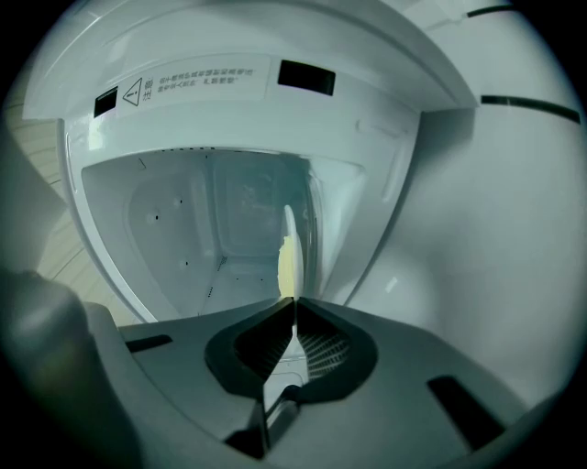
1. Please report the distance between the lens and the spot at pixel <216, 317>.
0.065 metres
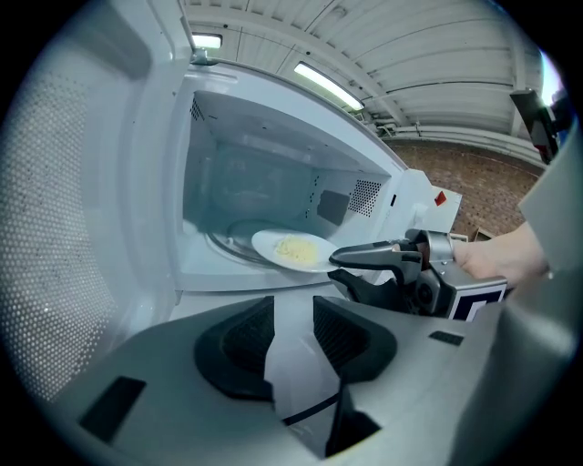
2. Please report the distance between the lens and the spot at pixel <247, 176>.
0.334 metres
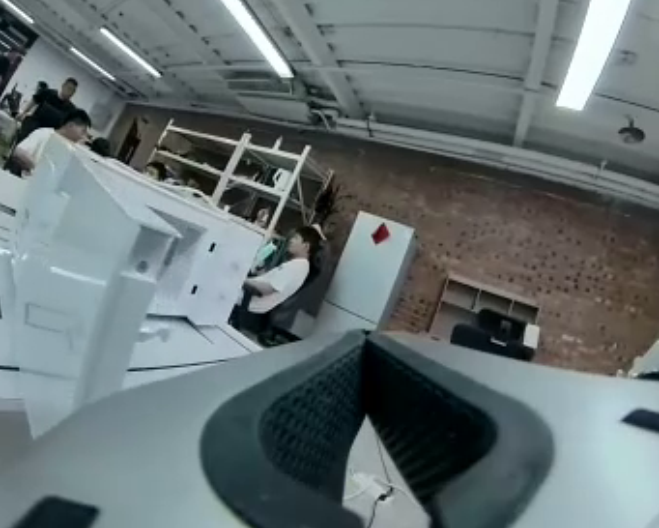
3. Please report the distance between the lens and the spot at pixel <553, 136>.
2.147 metres
